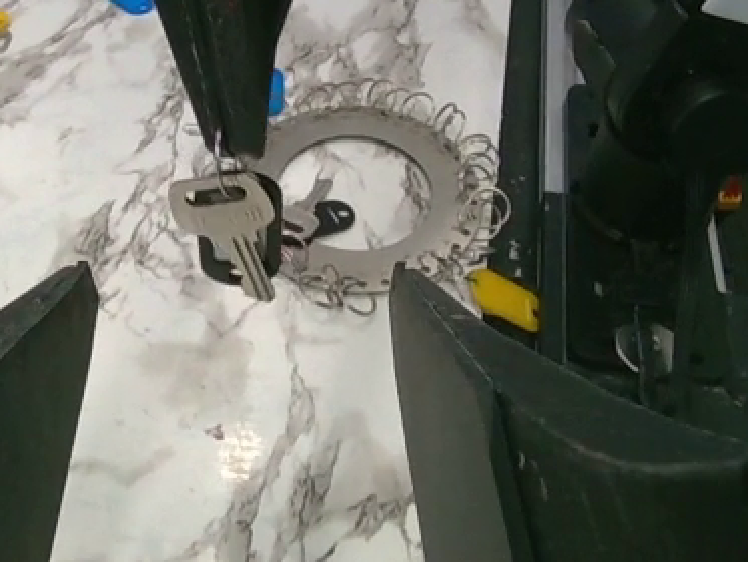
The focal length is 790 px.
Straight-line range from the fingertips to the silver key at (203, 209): 4.7 cm.
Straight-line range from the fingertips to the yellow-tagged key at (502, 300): 26.9 cm.
